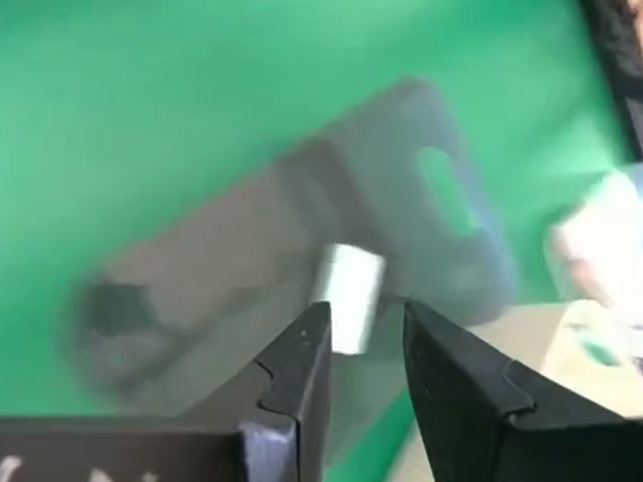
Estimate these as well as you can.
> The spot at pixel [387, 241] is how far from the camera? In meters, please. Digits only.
0.300
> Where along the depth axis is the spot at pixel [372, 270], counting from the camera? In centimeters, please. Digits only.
26.9
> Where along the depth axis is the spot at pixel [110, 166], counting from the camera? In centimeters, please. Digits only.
20.7
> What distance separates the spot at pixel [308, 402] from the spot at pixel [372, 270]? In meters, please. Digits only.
0.205
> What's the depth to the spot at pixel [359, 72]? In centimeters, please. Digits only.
29.1
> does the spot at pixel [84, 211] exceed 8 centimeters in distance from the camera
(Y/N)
Y
